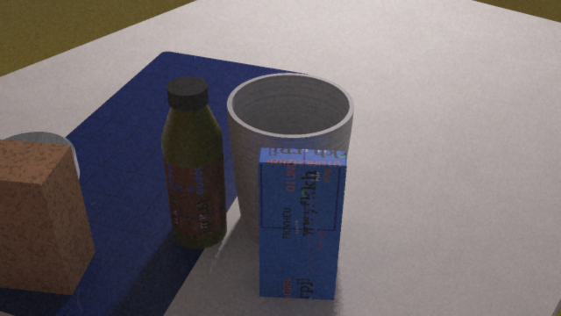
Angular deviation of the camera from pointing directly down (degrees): 54
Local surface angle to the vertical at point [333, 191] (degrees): 0
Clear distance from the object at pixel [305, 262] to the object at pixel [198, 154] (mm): 56
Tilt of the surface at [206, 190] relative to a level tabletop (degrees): 90
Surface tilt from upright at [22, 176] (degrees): 90
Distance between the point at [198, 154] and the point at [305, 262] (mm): 112
